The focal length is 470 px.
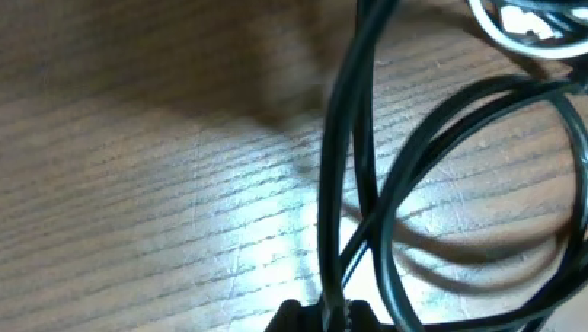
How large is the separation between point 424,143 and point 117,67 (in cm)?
8.9

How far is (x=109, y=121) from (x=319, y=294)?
0.08m

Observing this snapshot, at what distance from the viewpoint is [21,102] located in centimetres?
13.0

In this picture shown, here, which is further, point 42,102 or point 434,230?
point 434,230

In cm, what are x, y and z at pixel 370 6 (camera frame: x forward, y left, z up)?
(12.4, -2.0, 4.2)

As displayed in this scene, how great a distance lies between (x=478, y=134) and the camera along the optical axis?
0.14 m

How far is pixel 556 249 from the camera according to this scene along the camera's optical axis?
6.21 inches

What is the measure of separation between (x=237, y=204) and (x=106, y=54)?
0.179 ft

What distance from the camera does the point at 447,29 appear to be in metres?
0.13

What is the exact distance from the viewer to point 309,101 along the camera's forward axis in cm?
13.5

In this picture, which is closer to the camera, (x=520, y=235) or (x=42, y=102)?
(x=42, y=102)

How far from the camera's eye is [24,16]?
12.3 centimetres

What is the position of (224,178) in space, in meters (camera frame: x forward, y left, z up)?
(0.141, 0.020, -0.004)

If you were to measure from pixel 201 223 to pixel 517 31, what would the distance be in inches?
4.21

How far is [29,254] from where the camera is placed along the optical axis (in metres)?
0.14

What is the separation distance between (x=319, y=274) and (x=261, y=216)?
2.8 cm

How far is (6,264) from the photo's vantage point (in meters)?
0.14

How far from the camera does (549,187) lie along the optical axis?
0.15 m

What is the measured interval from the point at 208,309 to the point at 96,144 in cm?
6.2

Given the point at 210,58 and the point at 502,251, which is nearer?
the point at 210,58

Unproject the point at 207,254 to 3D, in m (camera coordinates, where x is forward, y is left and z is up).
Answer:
(0.148, 0.026, -0.027)
